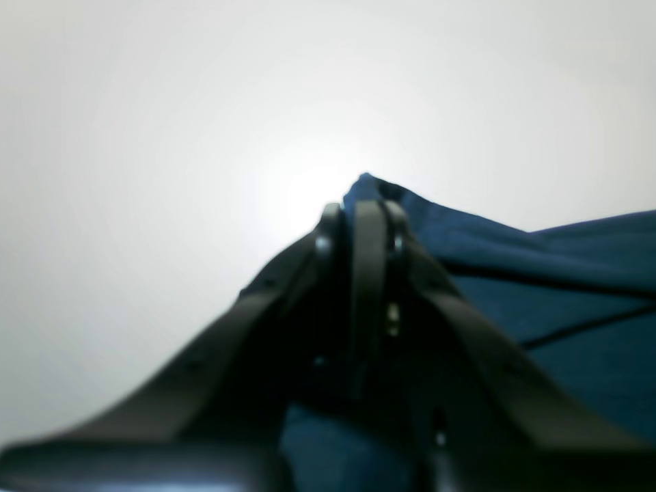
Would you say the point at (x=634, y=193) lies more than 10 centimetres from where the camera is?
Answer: Yes.
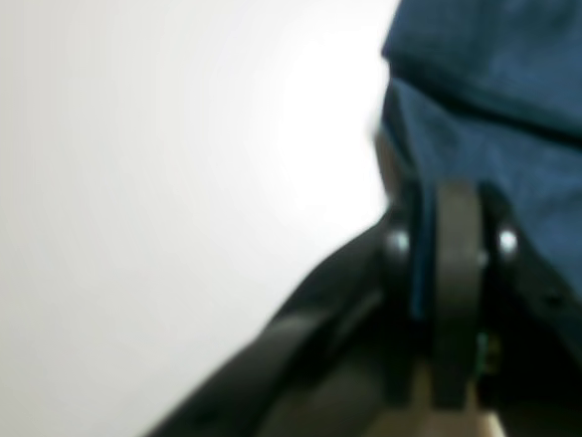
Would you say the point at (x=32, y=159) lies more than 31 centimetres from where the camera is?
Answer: No.
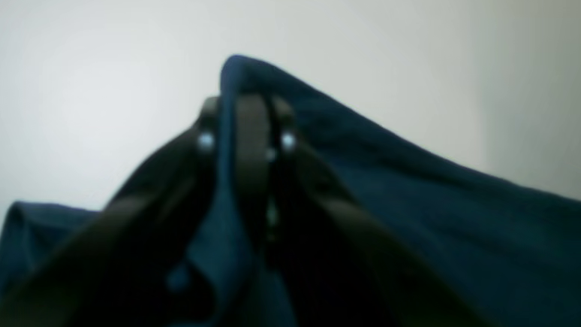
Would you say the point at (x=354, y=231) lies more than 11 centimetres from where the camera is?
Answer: No.
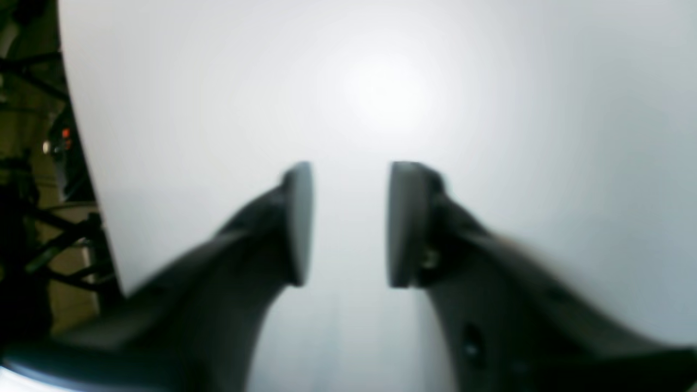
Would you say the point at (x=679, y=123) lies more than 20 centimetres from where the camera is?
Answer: No.
